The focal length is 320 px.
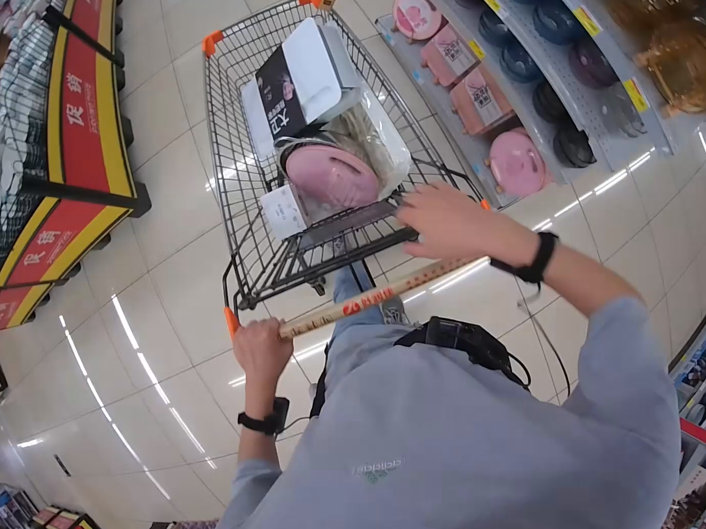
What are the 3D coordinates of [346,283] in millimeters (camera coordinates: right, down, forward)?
(-21, 62, 1056)

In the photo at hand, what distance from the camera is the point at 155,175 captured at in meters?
1.507

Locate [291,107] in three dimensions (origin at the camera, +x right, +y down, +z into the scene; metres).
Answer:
(-0.181, -0.443, 0.800)

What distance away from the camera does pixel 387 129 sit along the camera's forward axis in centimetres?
74.2

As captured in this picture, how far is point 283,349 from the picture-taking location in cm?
49.9

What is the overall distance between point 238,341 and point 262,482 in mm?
232

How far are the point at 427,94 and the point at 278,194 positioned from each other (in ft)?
3.172

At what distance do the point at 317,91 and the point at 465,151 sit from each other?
3.043ft

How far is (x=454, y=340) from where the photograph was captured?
47.5 cm

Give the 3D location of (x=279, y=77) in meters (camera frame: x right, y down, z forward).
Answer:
(-0.228, -0.543, 0.788)

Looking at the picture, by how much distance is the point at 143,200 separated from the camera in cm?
146.8

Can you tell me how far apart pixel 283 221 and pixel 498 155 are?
38.39 inches

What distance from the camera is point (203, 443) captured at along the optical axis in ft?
29.279

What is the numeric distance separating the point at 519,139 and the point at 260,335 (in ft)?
3.959

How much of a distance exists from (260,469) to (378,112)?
2.683 feet

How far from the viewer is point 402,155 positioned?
743 mm

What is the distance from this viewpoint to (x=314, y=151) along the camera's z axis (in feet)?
2.741

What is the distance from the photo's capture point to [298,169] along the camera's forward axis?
36.14 inches
